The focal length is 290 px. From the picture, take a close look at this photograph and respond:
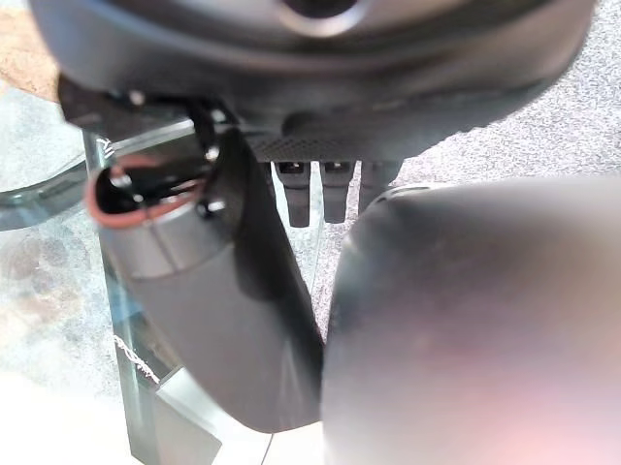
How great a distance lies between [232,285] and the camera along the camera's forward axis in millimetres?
64

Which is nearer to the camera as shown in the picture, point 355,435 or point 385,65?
point 385,65

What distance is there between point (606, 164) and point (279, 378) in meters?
0.784

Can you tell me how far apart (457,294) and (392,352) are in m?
0.022

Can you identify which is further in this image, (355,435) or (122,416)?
(122,416)

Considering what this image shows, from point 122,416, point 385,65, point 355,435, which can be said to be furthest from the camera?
point 122,416

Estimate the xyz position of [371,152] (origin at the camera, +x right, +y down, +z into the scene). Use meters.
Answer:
(0.015, -0.021, 0.070)

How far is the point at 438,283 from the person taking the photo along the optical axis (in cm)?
7.8

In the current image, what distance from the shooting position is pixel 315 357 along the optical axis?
8.8 cm

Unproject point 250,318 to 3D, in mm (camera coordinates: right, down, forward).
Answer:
(-14, 19, 70)

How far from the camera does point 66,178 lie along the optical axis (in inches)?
16.47

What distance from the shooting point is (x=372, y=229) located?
11.2cm

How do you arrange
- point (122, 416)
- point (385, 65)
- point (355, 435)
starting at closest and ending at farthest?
point (385, 65)
point (355, 435)
point (122, 416)

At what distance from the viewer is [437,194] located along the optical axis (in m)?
0.103

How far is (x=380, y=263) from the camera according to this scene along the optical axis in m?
0.095

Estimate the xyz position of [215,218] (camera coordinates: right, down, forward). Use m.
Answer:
(-0.018, -0.004, 0.057)

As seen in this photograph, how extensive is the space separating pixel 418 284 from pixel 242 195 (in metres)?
0.053

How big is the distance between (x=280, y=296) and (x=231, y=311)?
0.013 m

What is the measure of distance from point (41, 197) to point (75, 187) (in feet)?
0.210

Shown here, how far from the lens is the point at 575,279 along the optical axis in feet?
0.206

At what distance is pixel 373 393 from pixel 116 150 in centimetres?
7.7

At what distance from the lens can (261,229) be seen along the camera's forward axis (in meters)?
0.067
